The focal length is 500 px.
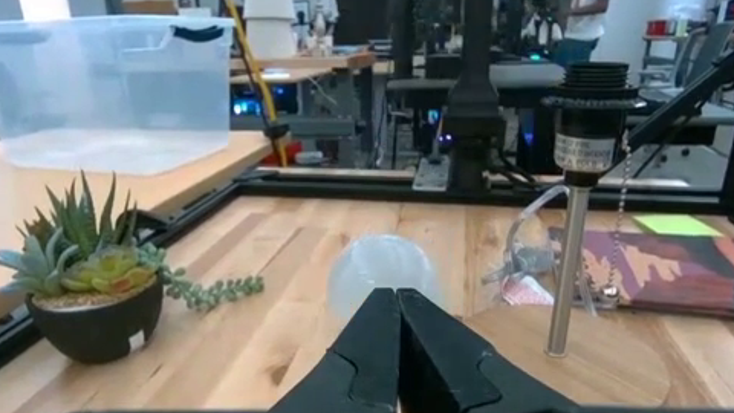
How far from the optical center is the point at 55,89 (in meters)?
0.816

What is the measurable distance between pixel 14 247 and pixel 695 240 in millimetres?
764

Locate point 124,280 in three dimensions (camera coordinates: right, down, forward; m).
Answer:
(-0.187, 0.057, 0.372)

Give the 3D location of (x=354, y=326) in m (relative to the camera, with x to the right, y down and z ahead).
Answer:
(-0.002, 0.020, 0.083)

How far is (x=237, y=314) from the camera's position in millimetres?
454

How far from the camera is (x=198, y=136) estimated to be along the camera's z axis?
3.139ft

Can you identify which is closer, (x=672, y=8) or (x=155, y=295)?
(x=155, y=295)

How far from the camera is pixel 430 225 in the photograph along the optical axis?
0.655 metres

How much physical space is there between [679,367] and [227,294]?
39.1 cm

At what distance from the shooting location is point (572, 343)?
38.9 centimetres

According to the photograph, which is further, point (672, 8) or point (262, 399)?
point (672, 8)

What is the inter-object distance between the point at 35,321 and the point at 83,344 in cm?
3.8

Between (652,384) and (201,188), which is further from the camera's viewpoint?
(201,188)

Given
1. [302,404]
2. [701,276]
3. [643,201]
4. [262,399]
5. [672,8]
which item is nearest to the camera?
[302,404]

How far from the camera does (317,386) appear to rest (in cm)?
6.3

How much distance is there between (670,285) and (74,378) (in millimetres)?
518

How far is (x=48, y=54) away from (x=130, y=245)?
569 millimetres

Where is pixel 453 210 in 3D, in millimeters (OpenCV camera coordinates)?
(123, 6, 713)

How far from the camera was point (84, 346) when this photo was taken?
36.2 centimetres

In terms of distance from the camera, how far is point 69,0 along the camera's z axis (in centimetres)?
380.0

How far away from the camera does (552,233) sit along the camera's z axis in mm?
613

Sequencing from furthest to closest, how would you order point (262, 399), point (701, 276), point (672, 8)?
point (672, 8) > point (701, 276) > point (262, 399)

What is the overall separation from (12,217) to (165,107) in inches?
12.71
